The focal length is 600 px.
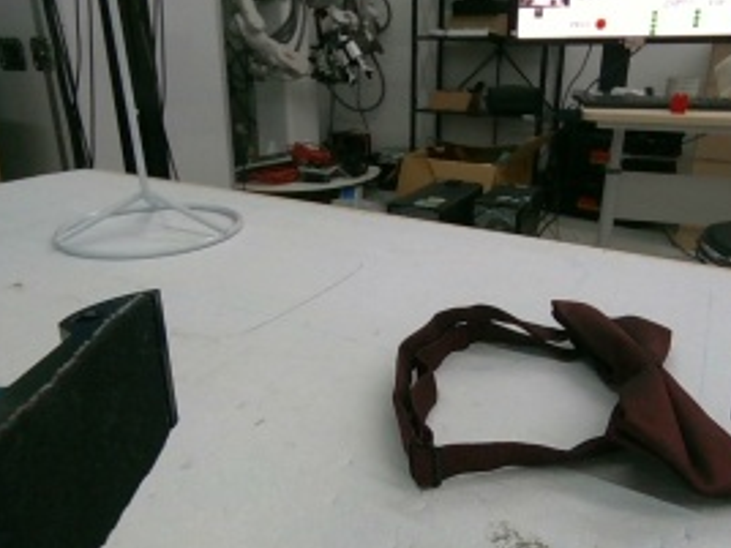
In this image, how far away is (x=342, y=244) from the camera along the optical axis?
0.43 m

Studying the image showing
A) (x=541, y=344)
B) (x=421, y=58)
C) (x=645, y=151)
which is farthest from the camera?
(x=421, y=58)

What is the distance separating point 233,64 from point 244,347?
2810 mm

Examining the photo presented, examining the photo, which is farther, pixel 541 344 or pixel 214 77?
pixel 214 77

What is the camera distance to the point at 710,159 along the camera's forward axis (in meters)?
2.16

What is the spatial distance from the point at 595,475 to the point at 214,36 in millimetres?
2541

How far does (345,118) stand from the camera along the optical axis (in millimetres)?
3611

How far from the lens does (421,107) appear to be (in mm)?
3262

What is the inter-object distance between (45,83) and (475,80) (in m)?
2.11

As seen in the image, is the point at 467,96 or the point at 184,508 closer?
the point at 184,508

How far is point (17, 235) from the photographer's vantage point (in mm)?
462

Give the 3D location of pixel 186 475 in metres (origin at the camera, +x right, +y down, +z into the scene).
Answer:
(-0.060, 0.068, 0.200)

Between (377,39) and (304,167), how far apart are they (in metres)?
0.89

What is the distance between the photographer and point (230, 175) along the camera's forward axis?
2692 millimetres

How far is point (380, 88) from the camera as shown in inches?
136.09

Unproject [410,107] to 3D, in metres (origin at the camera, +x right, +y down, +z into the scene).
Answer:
(0.261, -0.947, 3.391)

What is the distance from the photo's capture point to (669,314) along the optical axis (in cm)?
30.9

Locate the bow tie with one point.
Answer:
[574,393]
